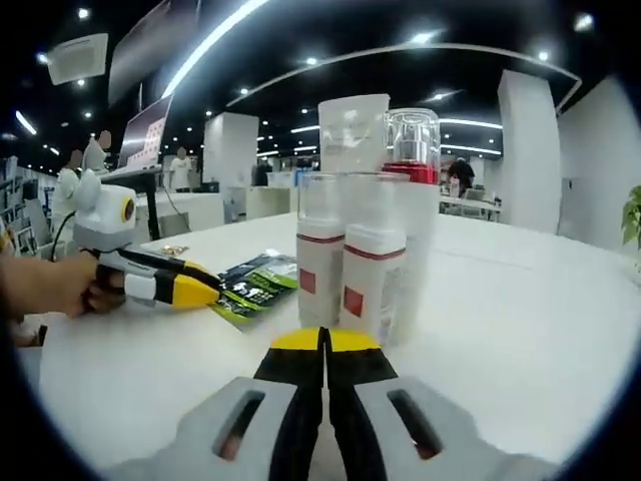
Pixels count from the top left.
[request] From the camera, how far is point <390, 360>? Report lengths in cm. Leave out the unit.
[reply] 13.5
[request] From the camera's point of view, which is nearer: point <448, 339> or point <374, 325>?
[reply] point <374, 325>
[request] Please report the distance between the lens and point <247, 139>. Report lengths in cm. Leave out the unit.
[reply] 441.0
[request] What is the range offset of point <485, 254> behind point <364, 326>? Report lengths in cm. Leave out the unit.
[reply] 24.3
[request] Camera-to-point <175, 274> range? Report lengths in cm. Leave out the unit.
[reply] 16.4
[request] Point <374, 325> to point <175, 274>, how far? Report lengths in cm. Leave out the unit.
[reply] 17.9
